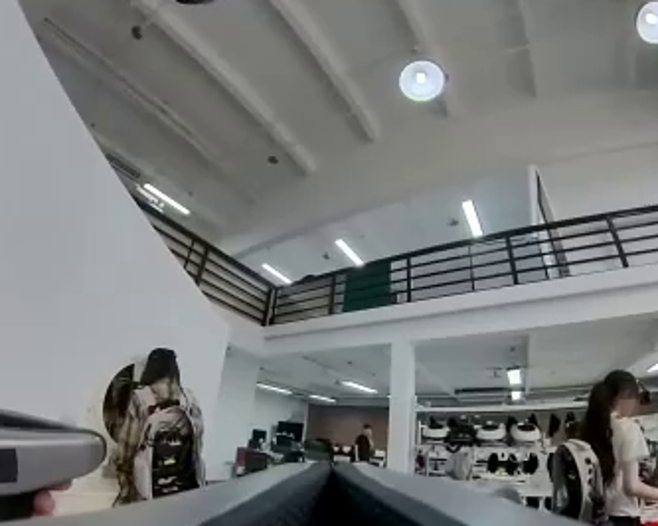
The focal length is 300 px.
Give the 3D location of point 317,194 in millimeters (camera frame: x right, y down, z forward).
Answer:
(-234, -1347, 5918)

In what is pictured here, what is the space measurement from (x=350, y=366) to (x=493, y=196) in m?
4.19

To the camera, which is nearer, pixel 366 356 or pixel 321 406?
pixel 366 356

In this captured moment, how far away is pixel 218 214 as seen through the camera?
24.428 feet

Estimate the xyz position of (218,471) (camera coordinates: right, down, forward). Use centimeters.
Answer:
(-217.4, 388.0, 461.2)

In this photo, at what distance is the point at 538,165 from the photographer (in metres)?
3.76

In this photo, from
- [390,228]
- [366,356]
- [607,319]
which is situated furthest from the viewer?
[390,228]

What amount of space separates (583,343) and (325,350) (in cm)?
351.3

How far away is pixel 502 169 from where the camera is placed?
3.97 metres

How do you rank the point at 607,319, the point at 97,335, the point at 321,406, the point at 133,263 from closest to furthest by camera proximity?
the point at 97,335 → the point at 133,263 → the point at 607,319 → the point at 321,406

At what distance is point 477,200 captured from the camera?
5.38 metres

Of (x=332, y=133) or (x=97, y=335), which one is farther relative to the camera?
(x=332, y=133)

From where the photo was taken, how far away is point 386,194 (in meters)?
4.98

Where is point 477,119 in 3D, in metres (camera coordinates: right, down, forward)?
(2.372, -2.420, 4.496)

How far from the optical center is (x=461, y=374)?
17.091 feet

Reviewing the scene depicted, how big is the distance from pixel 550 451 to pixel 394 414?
1.66 m

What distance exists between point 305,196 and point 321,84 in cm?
214.5

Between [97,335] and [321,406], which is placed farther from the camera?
[321,406]

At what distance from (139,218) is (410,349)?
3.00 metres

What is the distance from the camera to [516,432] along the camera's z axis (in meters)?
2.31

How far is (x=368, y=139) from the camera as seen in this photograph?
556.5cm

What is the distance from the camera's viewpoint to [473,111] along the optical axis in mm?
4529

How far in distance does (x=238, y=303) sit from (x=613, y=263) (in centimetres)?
517.0
